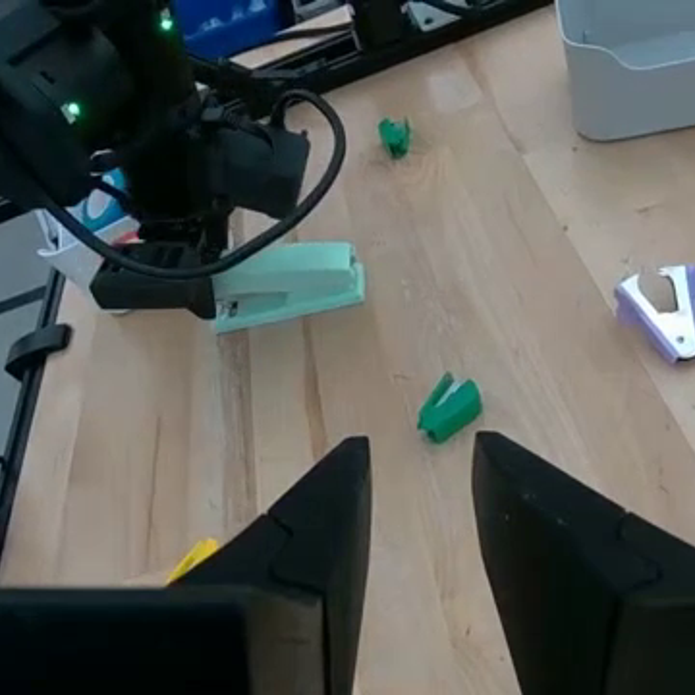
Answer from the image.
<question>Straight-line distance, gripper fingertips to the pale purple stapler remover near <668, 309> (millimeters)?</question>
<answer>289</answer>
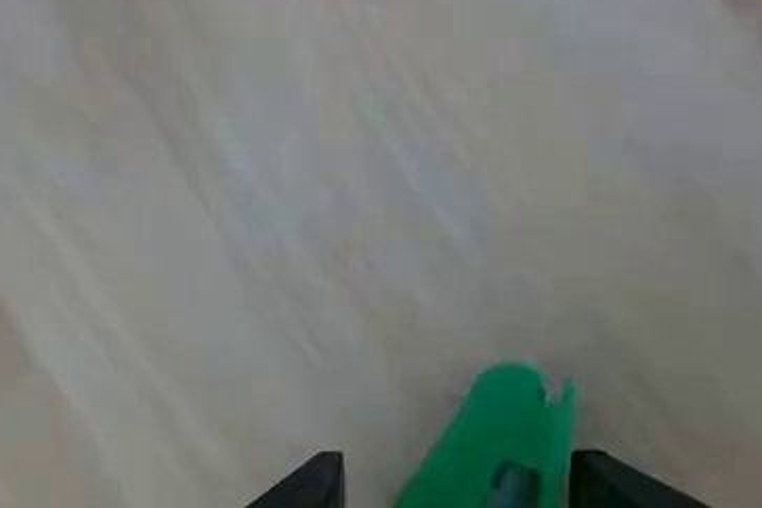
<question>Straight-line distance, gripper fingertips to the small green stapler near <481, 492> (millimeters)?</question>
<answer>5</answer>
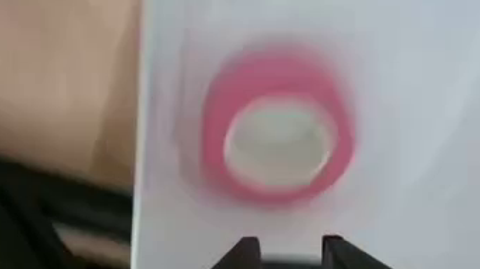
<question>Straight-line distance, gripper fingertips to the red tape roll near <277, 128> (millimeters)?</question>
<answer>114</answer>
